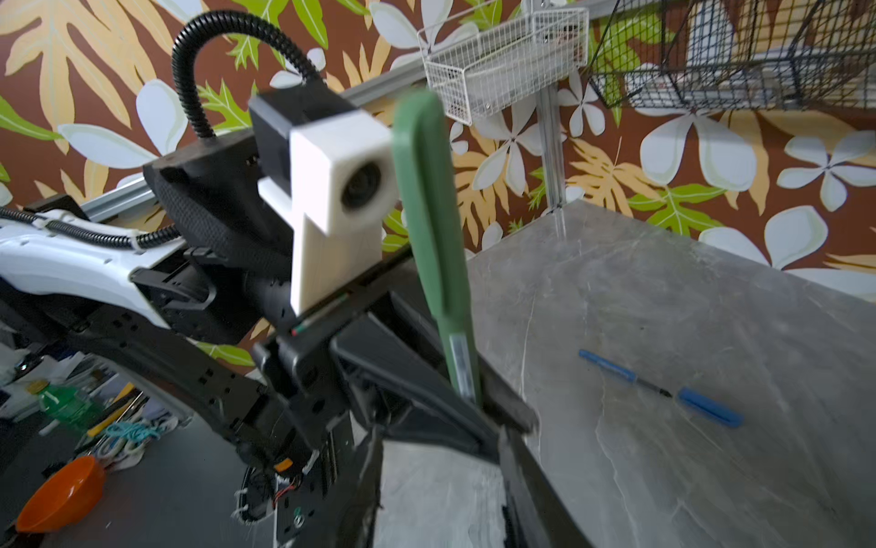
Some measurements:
Between the blue cap and the blue pen at <615, 370>, which is further from where the shot was taken? Answer in a sentence.
=> Checking the blue pen at <615, 370> against the blue cap, the farther from the camera turns out to be the blue pen.
How much length does the green pen at <429, 213> have? No need to be exact. Answer in a sentence.
=> Judging from the image, the green pen at <429, 213> is about 10 centimeters long.
Check whether the width of the green pen at <429, 213> is under 3 centimeters.
=> yes
If you stretched a string from the green pen at <429, 213> straight to the blue pen at <615, 370>, how long would it be? No need to be exact. Answer in a sentence.
=> The straight-line distance between the green pen at <429, 213> and the blue pen at <615, 370> is 47 centimeters.
